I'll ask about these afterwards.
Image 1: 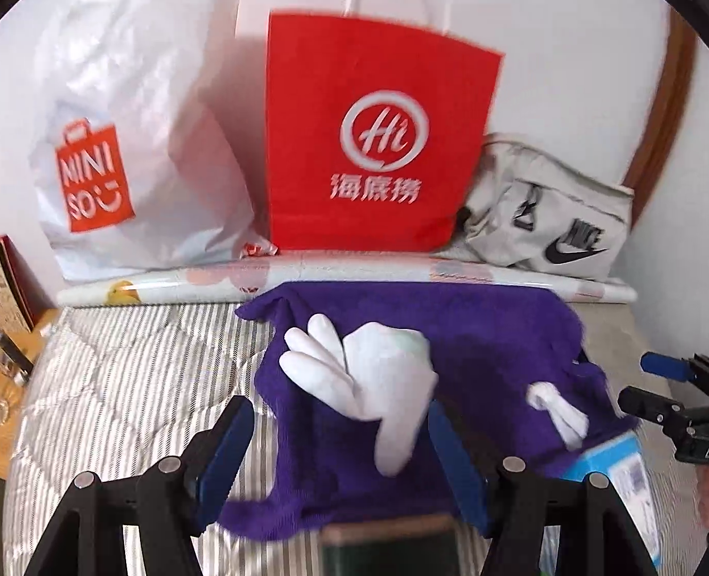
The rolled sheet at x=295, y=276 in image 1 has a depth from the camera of 29.7 centimetres.
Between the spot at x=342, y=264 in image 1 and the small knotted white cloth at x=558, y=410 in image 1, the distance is 26.7 centimetres.
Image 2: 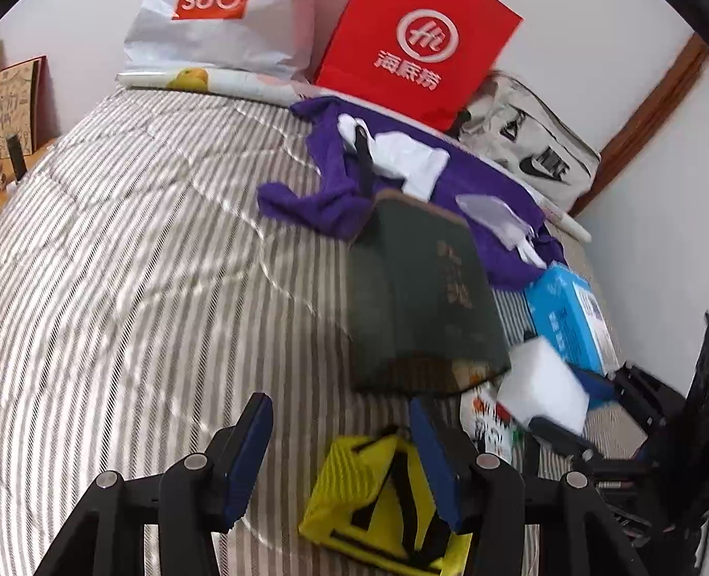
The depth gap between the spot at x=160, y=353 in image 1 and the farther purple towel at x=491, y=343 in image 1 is 6.1 centimetres.
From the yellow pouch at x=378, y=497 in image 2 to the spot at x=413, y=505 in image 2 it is 2.2 centimetres.
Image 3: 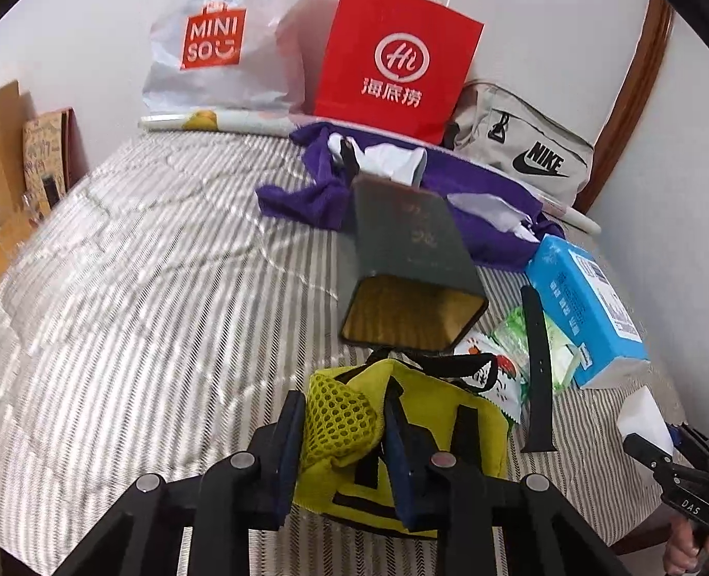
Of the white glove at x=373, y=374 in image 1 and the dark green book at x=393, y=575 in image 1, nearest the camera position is the dark green book.
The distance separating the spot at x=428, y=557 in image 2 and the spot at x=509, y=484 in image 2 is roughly 11.0 centimetres.
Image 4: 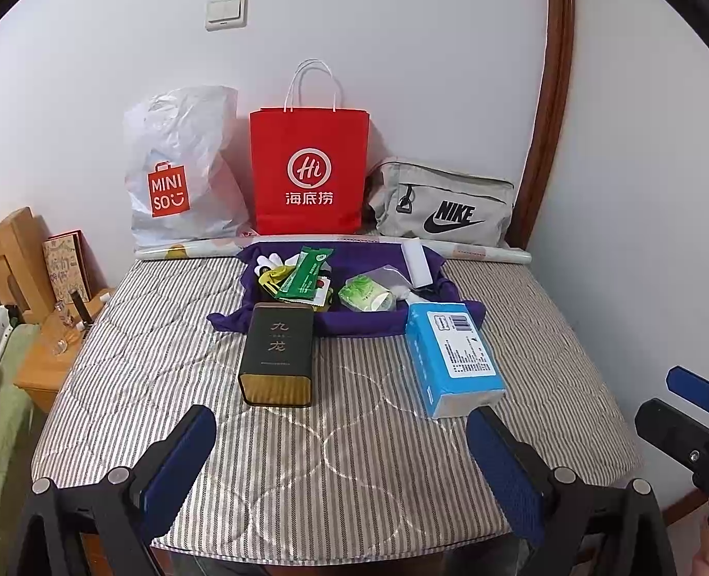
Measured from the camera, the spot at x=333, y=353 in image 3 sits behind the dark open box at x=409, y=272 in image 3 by 2.8 centimetres.
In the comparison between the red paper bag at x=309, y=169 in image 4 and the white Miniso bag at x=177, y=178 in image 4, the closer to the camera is the white Miniso bag.
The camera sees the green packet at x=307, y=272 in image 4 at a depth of 48.5 centimetres.
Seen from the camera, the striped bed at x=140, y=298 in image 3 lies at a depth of 18.1 centimetres.
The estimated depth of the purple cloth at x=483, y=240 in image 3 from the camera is 29.1 centimetres.
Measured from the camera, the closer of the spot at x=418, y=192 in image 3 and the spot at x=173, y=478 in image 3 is the spot at x=173, y=478 in image 3.
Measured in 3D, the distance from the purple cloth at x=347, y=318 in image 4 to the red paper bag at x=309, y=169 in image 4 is 33.0 centimetres.
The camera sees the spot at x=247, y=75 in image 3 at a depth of 34.6 centimetres.
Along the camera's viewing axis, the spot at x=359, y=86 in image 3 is 43.4 centimetres out.
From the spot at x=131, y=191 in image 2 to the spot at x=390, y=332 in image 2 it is 22.0 centimetres.
